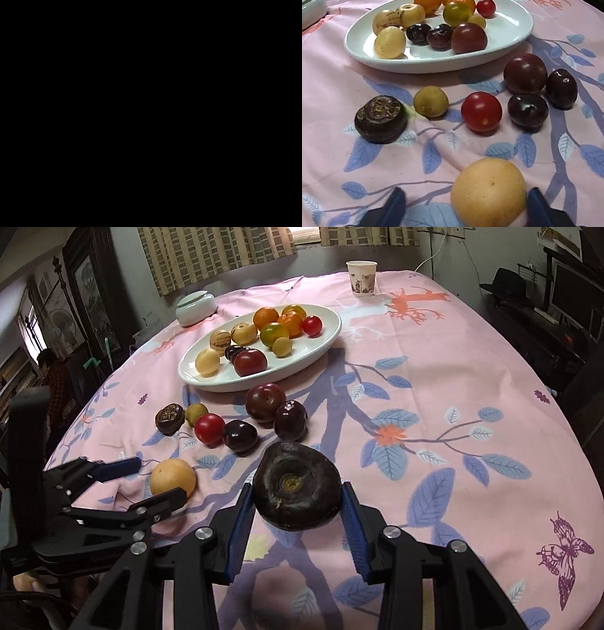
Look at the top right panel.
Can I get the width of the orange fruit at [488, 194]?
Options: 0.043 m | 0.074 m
0.043 m

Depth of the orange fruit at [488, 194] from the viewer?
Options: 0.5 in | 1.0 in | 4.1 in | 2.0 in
4.1 in

